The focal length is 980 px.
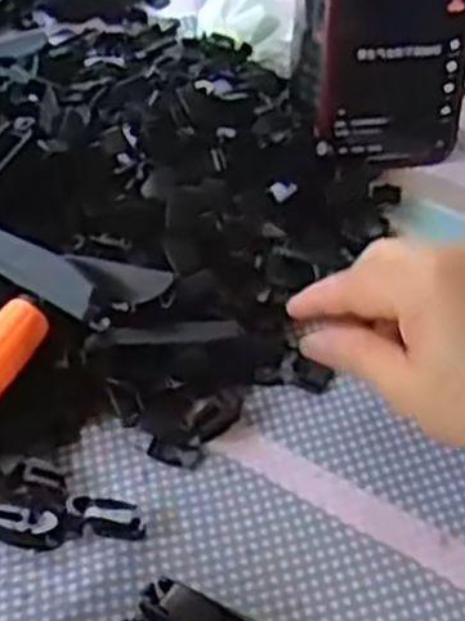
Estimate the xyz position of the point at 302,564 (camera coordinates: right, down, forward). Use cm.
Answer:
(2.6, 9.6, 36.4)

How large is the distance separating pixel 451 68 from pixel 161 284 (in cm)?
22.1

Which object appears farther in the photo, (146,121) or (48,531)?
(146,121)

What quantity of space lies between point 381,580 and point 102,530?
0.348 ft

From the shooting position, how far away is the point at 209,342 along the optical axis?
1.407 feet

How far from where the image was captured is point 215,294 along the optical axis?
0.445m

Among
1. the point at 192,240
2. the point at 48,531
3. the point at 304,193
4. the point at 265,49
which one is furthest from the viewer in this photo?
the point at 265,49

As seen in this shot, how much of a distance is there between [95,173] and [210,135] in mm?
64

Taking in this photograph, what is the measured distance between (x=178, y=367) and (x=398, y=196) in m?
0.177

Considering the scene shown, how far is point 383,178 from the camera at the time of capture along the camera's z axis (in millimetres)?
547

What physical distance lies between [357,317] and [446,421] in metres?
0.054

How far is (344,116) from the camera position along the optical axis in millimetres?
544

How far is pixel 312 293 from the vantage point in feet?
1.308

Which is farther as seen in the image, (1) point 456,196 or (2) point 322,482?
(1) point 456,196

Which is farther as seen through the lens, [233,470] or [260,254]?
[260,254]

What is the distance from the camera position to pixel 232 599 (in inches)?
13.77

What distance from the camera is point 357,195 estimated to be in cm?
52.3

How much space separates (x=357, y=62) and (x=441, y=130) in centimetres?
6.4

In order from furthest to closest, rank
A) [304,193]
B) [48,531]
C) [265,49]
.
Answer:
[265,49] → [304,193] → [48,531]

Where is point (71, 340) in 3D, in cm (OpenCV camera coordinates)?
(-6.7, 1.3, 40.9)

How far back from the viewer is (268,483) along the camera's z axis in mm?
392

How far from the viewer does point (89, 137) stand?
460 mm

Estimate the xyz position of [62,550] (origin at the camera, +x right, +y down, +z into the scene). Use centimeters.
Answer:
(-6.4, 9.0, 36.2)
